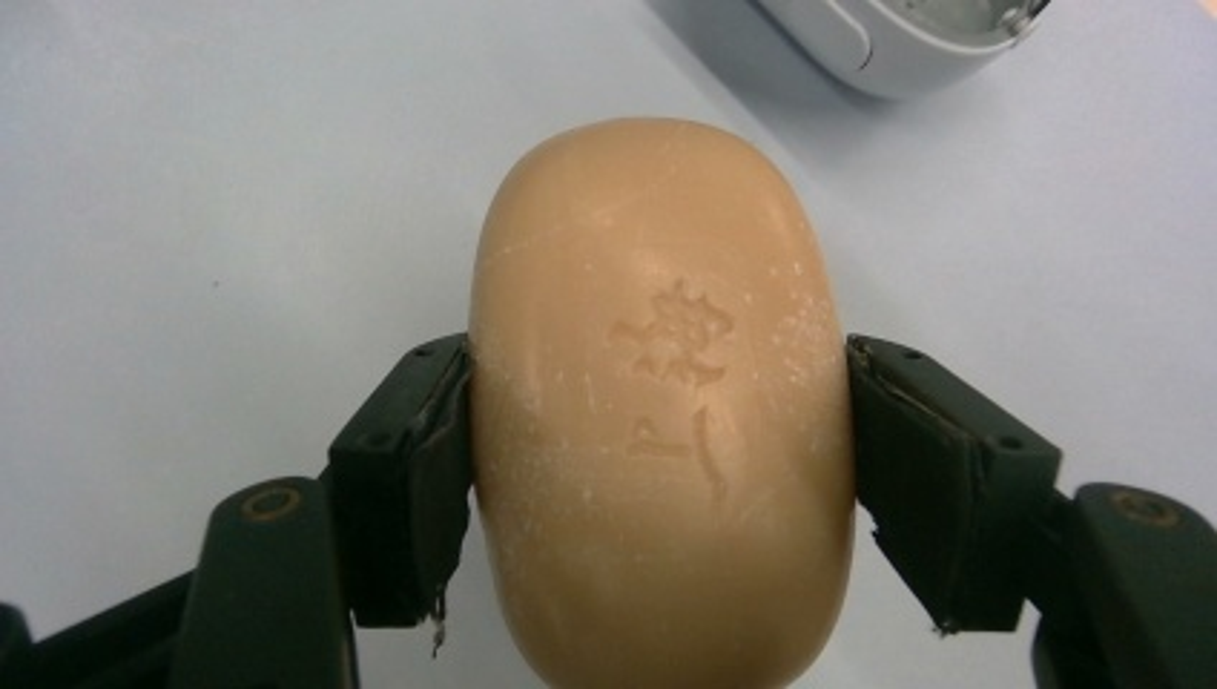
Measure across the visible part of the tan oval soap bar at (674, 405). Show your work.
Real size ≈ 5.1 cm
Edge pixels: (475, 417), (844, 395)
Apparent size = √((844 − 475)² + (417 − 395)²) = 370 px
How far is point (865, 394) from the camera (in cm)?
8.7
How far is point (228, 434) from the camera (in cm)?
18.5
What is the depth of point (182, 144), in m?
0.201
